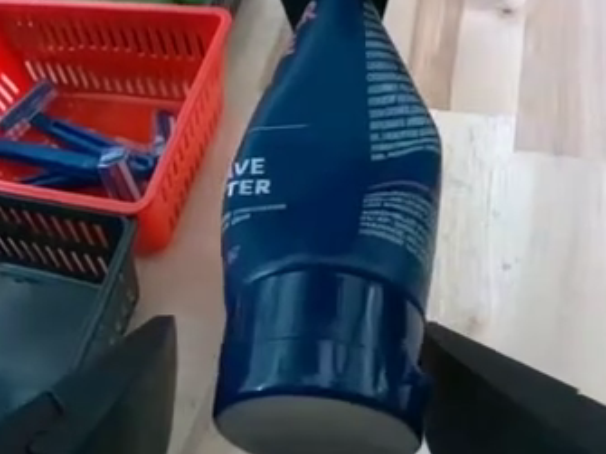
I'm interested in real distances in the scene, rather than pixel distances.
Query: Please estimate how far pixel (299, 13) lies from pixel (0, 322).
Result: 20.6 cm
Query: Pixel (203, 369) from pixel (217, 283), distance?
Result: 4.0 cm
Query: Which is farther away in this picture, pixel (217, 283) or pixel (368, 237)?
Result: pixel (217, 283)
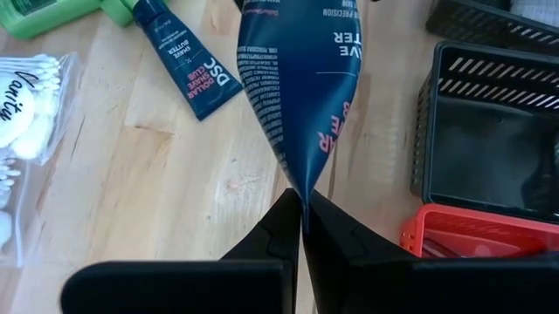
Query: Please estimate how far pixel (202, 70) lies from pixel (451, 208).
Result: 20.4 cm
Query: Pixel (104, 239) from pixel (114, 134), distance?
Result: 8.4 cm
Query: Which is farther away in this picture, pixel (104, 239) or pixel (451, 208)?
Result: pixel (104, 239)
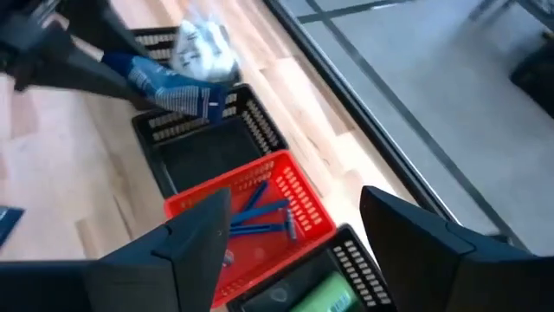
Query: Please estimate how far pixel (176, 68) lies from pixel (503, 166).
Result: 204.4 cm
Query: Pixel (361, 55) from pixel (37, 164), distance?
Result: 195.7 cm
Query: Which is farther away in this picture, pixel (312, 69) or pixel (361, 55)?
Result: pixel (361, 55)
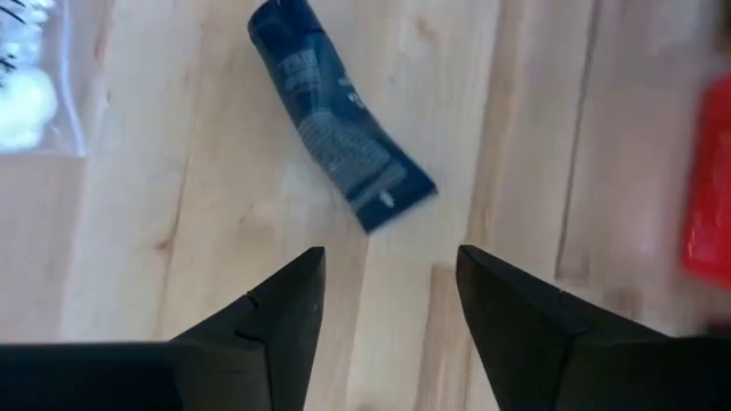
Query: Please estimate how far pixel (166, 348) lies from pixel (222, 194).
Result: 14.5 cm
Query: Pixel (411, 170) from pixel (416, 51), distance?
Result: 6.7 cm
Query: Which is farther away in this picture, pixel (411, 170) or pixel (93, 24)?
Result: pixel (93, 24)
